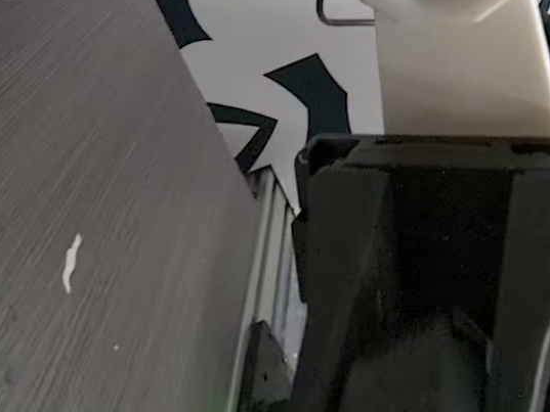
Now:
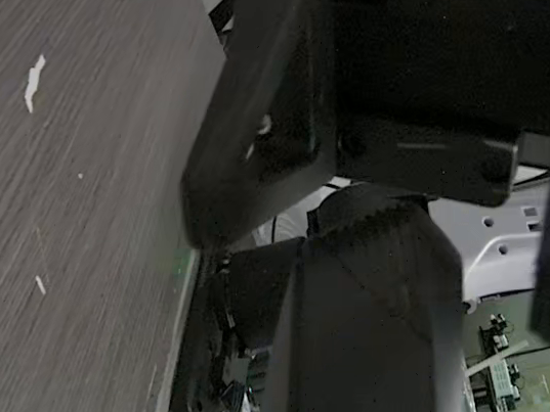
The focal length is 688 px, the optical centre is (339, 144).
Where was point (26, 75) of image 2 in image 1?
[63, 256]
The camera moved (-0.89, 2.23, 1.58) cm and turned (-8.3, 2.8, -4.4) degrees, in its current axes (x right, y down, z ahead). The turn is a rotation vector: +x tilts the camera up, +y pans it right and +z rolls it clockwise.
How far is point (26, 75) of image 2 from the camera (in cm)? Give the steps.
Match in image 1: (63, 256)
Lens distortion: small, but non-square pixels can throw off triangulation
Depth by eye ≈ 33.0 cm
